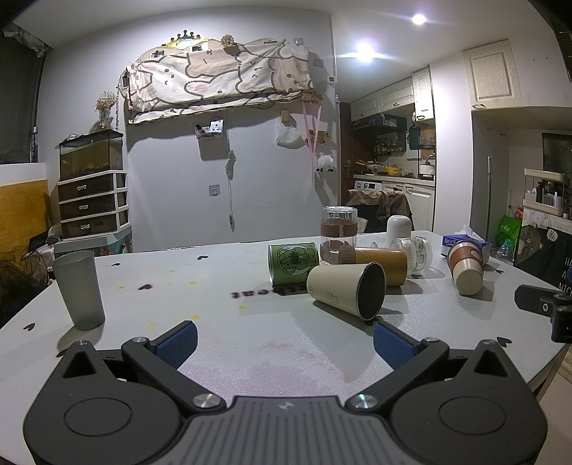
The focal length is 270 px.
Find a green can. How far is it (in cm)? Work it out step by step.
Location: (293, 262)
Opposite edges: (269, 265), (319, 263)
Size in pixels = sqrt((319 - 269)^2 + (265 - 263)^2) = 50 px
Physical size: about 8.6 cm
Depth = focal length * physical size / size in pixels = 270 * 8.6 / 50 = 46.4 cm
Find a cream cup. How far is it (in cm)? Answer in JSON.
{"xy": [345, 293], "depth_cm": 34.8}
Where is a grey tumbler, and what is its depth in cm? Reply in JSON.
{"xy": [78, 288], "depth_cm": 30.5}
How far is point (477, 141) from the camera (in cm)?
139.8
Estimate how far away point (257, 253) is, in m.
0.682
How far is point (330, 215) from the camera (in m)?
0.510
